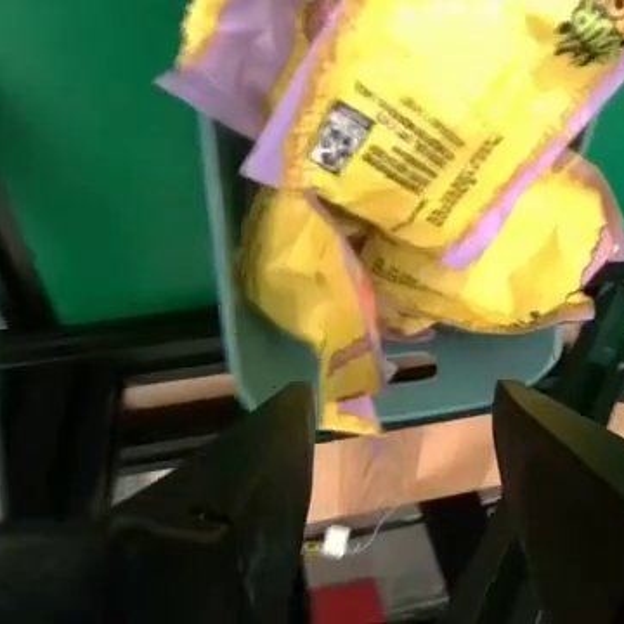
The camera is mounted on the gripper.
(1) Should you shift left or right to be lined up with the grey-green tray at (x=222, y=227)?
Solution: Looks like left.
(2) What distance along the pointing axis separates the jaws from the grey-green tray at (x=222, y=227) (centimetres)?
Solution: The grey-green tray at (x=222, y=227) is 2.8 centimetres ahead.
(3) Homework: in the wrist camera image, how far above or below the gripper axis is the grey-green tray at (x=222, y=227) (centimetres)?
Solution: Estimate: 2.8 centimetres up.
